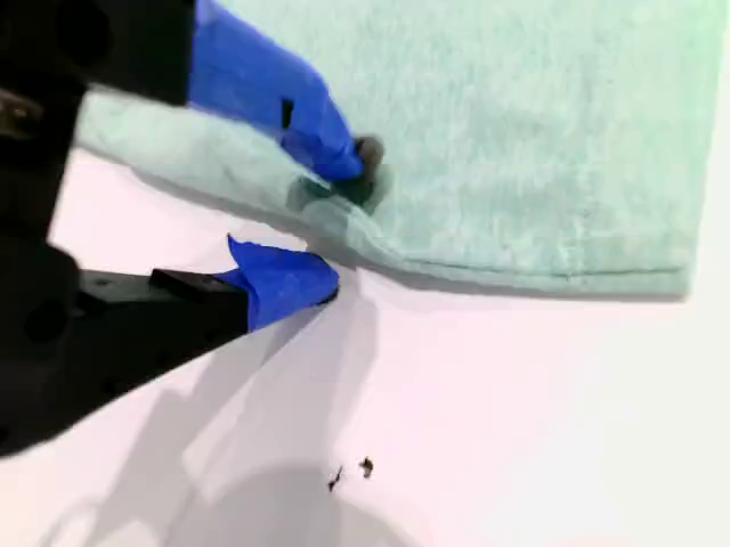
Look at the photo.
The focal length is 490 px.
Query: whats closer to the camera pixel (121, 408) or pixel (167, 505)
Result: pixel (167, 505)
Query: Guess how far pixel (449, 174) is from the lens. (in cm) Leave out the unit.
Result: 14.0
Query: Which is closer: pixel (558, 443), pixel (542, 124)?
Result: pixel (558, 443)
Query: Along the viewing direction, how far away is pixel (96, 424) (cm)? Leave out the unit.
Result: 15.5
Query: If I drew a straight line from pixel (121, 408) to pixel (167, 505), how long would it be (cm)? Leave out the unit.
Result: 3.8
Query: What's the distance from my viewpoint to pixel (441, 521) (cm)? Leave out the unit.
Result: 10.4
